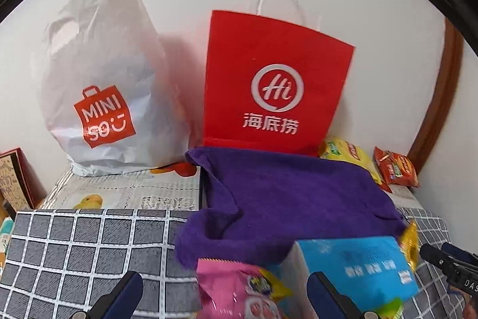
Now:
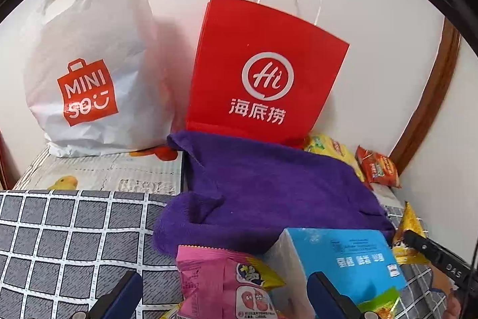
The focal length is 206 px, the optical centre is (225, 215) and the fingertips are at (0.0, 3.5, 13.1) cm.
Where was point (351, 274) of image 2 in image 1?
[360, 283]
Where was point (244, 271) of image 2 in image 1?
[255, 282]
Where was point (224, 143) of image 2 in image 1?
[240, 157]
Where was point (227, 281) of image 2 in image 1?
[237, 292]
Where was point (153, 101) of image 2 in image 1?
[168, 120]
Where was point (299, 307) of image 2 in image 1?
[307, 314]
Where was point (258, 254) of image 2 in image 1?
[272, 265]
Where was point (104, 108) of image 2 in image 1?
[122, 131]
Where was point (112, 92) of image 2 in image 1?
[129, 115]
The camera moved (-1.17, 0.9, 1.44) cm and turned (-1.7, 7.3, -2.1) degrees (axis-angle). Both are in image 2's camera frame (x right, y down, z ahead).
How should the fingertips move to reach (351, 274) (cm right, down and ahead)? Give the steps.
Same point in image 1: (360, 283)
Lens distortion: too large to triangulate
Depth by eye ≈ 15.1 cm
Right of the camera ≈ 11.1 cm
Down from the camera ≈ 5.2 cm
Offset = (right, down, depth) - fingertips = (11.1, 5.2, 15.1) - (0.0, 3.5, 13.1) = (11.1, 1.7, 2.0) cm
Between the fingers? no
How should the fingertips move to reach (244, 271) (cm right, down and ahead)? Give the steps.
Same point in image 1: (255, 282)
Lens distortion: small
Corrected for the turn = (255, 282) rotated by (1.7, -7.3, 2.1) degrees = (226, 275)
Shift in x = 226 - 244 = -18 px
Pixels from centre = 226 - 225 = 1 px
Depth = (focal length · move right - pixels from centre · move ahead) / shift = (206 · (-1.17) - 1 · 1.44) / (-18) = (-241.02 - 1.44) / (-18) = -242.46 / (-18) = 13.5 cm
Right of the camera = (x - centre x) · depth / focal length = (244 - 225) · 13.5 / 206 = 1.2 cm
Down from the camera = (y - centre y) · depth / focal length = (271 - 215) · 13.5 / 206 = 3.7 cm
Offset = (right, down, depth) - fingertips = (1.2, 3.7, 13.5) - (0.0, 3.5, 13.1) = (1.2, 0.2, 0.4) cm
Between the fingers? yes
